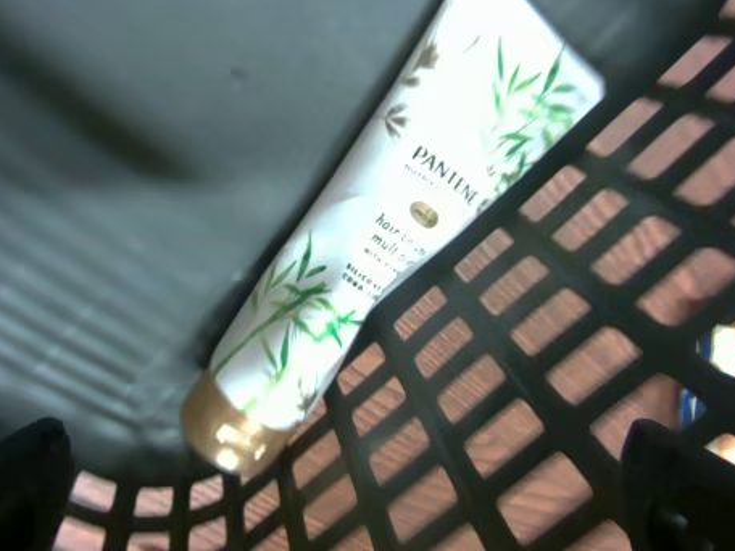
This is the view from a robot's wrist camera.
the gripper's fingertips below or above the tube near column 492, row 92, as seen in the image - below
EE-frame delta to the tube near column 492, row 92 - right 57 mm, up 44 mm, forward 126 mm
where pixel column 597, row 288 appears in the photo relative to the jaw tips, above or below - above
